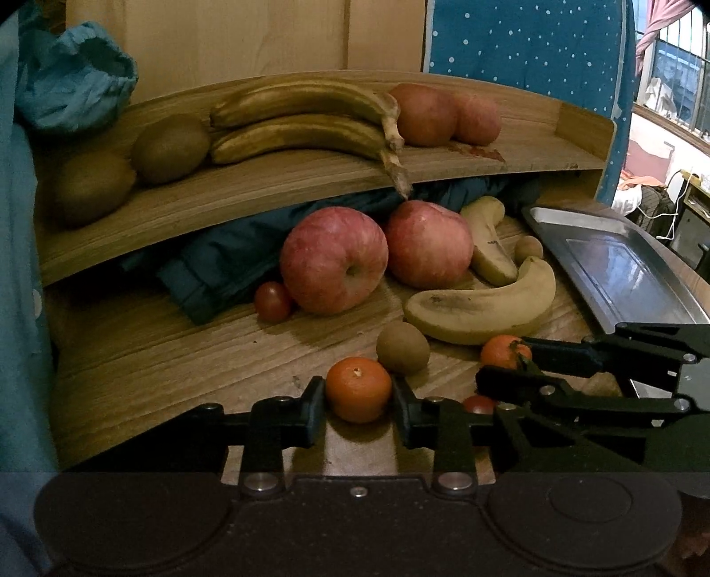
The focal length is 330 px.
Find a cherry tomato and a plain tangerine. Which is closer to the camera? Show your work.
Cherry tomato: at (272, 299), depth: about 19.6 cm
Plain tangerine: at (358, 385), depth: about 14.5 cm
Comparison: 14.5 < 19.6
Closer to the camera: plain tangerine
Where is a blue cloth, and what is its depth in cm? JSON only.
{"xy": [514, 47], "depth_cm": 31.6}
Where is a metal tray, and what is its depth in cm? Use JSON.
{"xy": [625, 281], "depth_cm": 25.9}
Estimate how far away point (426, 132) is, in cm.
26.2
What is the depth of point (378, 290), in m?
0.235
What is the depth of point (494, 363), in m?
0.165
